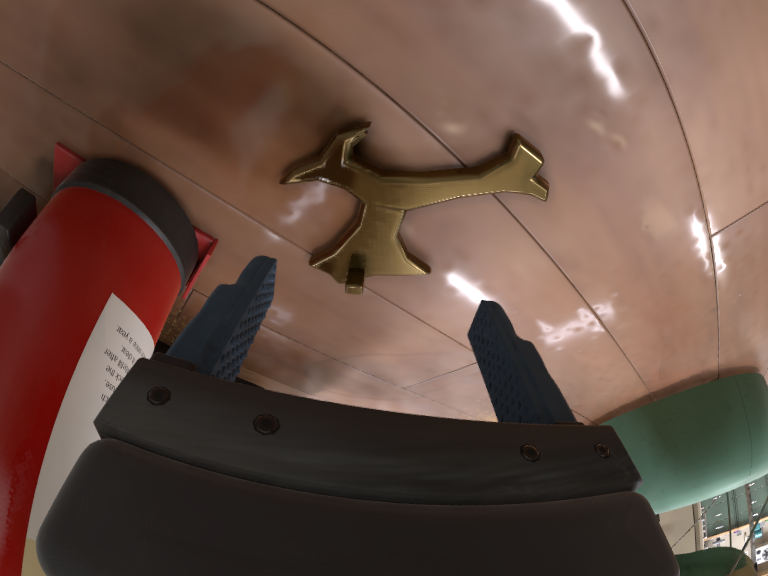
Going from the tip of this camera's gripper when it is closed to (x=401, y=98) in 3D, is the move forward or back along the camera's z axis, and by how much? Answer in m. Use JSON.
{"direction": "forward", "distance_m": 0.026}

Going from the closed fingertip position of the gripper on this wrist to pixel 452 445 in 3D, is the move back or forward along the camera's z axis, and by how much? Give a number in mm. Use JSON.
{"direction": "back", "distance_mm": 92}

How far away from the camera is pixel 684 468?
0.379 meters

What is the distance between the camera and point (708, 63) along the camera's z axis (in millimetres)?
118

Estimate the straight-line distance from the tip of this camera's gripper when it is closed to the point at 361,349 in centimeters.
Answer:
26.4

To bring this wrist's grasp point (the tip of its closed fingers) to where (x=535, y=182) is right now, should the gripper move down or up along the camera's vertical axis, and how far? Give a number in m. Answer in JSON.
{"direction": "up", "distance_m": 0.070}

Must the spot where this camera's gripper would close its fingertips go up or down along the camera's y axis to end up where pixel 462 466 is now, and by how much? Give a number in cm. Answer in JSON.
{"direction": "down", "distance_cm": 2.7}

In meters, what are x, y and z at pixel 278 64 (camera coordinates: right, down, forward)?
(-0.058, -0.124, 0.164)

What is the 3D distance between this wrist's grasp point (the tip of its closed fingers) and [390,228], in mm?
100

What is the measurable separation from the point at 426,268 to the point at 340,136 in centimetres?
12.7

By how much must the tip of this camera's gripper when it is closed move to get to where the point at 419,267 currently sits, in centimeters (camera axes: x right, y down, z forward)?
(3.0, -2.0, 12.0)

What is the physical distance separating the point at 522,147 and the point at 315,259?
0.173 metres

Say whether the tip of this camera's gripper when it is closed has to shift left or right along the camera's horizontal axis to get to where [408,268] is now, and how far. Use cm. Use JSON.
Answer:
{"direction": "right", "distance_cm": 2.2}

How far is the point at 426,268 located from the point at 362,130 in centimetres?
12.5

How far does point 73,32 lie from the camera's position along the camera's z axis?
125 millimetres

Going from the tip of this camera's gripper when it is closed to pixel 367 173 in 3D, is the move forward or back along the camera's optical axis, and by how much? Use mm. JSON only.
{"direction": "forward", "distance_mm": 55}

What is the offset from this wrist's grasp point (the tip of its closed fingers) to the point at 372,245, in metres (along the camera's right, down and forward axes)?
(-0.006, -0.035, 0.103)

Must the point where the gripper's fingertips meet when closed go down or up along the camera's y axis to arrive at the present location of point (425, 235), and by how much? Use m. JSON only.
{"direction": "up", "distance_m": 0.044}

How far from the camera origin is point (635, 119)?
0.536 feet

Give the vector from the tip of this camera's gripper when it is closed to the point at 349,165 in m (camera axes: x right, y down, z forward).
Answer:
(-0.018, -0.078, 0.050)
